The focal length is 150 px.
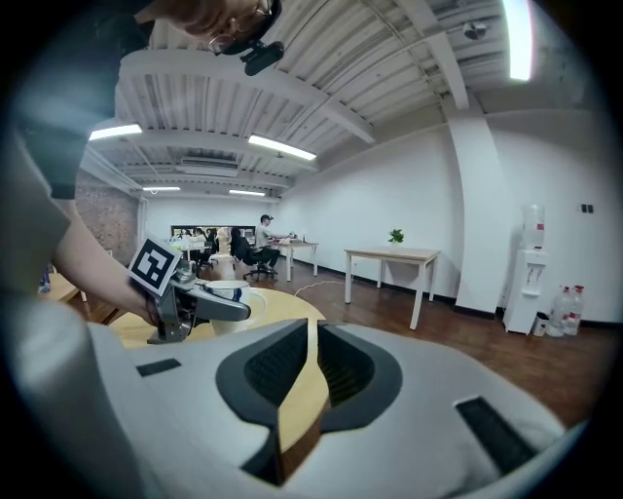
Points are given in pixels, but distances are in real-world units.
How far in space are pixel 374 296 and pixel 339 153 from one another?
2.93 metres

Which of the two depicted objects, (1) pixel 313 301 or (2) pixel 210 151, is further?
(2) pixel 210 151

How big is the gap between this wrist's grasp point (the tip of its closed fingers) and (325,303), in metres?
1.96

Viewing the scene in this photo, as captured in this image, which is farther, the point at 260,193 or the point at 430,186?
the point at 260,193

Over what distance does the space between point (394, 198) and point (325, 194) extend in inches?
67.84

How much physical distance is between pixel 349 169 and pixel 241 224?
13.566 ft

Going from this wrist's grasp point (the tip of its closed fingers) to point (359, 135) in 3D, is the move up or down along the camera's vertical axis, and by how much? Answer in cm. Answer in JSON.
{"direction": "up", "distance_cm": 190.1}

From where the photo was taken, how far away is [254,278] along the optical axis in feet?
9.43

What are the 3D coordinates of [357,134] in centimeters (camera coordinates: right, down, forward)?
(73.7, -184.6, 206.9)

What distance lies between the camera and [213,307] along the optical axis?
0.17 metres

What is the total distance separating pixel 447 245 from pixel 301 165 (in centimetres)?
330.1

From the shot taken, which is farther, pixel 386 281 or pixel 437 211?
pixel 386 281

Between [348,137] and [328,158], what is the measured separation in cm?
73.3

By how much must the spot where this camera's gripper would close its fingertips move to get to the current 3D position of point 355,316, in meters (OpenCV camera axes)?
(0.497, 0.763, 1.474)

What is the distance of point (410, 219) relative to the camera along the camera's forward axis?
2.02 metres

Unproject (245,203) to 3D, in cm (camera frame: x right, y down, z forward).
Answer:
(-246.9, -155.6, 500.5)

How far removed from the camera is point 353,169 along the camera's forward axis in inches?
108.24

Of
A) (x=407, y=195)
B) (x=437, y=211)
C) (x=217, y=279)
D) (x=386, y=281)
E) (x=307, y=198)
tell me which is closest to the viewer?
(x=437, y=211)

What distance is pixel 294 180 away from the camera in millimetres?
4535

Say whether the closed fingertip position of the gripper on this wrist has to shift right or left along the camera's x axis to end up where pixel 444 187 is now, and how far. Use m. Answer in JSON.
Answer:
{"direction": "right", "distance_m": 1.806}

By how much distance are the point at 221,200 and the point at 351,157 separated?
4436 millimetres

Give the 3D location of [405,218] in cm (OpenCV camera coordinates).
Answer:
(144.6, -42.5, 208.6)

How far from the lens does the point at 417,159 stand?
1781 millimetres

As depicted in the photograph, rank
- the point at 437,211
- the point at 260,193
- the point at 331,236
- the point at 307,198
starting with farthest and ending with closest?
the point at 260,193, the point at 307,198, the point at 331,236, the point at 437,211

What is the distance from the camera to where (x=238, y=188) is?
15.310 feet

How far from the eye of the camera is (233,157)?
121.73 inches

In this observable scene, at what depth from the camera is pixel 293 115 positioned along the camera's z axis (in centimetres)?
194.1
